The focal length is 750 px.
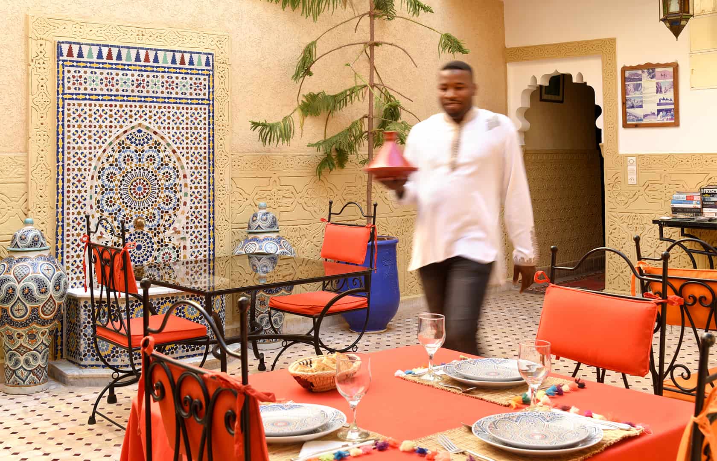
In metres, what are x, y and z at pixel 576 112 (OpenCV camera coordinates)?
(2.77, -1.50, 9.58)

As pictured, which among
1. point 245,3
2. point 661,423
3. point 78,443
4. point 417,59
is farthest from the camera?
point 417,59

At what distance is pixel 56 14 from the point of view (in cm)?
512

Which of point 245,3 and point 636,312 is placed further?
point 245,3

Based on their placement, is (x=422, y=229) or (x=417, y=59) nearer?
(x=422, y=229)

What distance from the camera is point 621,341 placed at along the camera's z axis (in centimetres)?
239

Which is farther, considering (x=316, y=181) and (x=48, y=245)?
(x=316, y=181)

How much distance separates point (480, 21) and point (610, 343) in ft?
20.8

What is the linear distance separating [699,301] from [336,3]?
4496 mm

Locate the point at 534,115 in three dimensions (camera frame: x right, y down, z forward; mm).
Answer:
(2051, -1343, 8805)

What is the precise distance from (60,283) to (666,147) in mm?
5465

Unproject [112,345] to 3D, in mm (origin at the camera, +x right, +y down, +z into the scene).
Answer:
(-1638, 767, 5012)

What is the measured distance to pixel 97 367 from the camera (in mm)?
5008

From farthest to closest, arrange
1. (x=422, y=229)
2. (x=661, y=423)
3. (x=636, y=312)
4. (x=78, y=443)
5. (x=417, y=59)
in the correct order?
(x=417, y=59)
(x=78, y=443)
(x=422, y=229)
(x=636, y=312)
(x=661, y=423)

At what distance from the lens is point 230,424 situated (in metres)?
1.42

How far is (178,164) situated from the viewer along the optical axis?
19.0ft

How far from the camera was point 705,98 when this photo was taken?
6812mm

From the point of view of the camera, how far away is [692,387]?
299 centimetres

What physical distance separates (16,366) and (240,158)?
90.8 inches

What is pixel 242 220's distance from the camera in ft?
20.2

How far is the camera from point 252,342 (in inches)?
204

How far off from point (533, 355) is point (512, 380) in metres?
0.27

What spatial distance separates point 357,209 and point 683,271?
4.10 m
